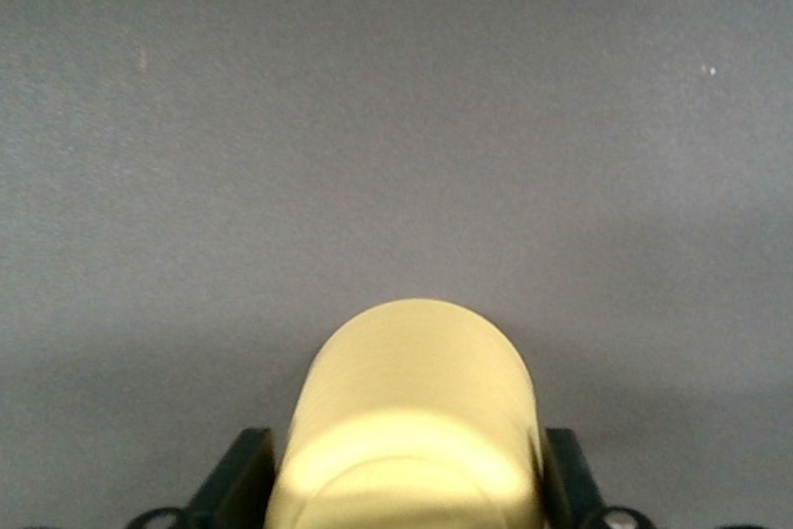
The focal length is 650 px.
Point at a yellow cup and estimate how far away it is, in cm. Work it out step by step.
Position in the image: (404, 519)
Edges: (281, 467), (539, 467)
Size in pixels = 539 − 281 = 258 px
Actual size ≈ 5.4 cm
Distance from the camera = focal length × actual size ÷ size in pixels = 650 × 5.4 ÷ 258 = 13.6 cm
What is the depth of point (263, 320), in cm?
20.3
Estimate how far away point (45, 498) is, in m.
0.204
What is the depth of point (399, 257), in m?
0.203
